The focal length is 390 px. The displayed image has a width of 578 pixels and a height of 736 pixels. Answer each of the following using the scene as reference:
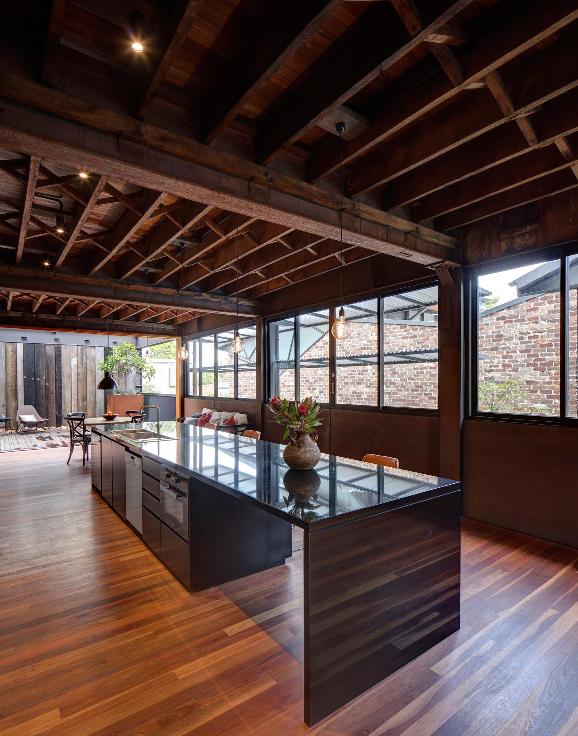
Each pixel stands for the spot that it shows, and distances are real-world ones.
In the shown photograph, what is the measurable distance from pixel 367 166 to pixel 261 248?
7.62 ft

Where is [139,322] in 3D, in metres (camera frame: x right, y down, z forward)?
(-3.54, -1.08, 9.32)

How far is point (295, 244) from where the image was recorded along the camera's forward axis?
4348mm

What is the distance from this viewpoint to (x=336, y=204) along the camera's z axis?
2982 millimetres

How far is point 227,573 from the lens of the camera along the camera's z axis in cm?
273

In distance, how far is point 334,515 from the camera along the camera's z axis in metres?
1.64

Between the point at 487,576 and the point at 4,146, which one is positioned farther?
the point at 487,576

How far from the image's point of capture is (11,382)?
37.1 feet

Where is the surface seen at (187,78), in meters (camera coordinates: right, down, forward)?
(-0.55, -1.56, 2.14)

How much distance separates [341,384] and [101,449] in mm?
3171

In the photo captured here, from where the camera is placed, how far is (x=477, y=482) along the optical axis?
3.96 m

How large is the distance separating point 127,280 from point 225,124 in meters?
4.11

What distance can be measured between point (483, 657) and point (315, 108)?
2978mm

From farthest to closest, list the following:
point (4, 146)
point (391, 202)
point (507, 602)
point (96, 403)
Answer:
point (96, 403)
point (391, 202)
point (507, 602)
point (4, 146)

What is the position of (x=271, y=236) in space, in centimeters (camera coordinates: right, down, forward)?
(-18, -136, 409)

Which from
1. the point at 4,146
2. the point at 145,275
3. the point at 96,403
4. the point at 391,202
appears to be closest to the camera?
the point at 4,146

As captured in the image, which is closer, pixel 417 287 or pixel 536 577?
pixel 536 577

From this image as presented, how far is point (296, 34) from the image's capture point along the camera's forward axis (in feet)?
5.36

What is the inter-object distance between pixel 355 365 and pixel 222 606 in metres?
3.50

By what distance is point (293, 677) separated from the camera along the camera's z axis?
6.14 feet

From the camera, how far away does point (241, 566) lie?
2.79 m

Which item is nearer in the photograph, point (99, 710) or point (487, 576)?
point (99, 710)

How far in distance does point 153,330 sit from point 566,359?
349 inches
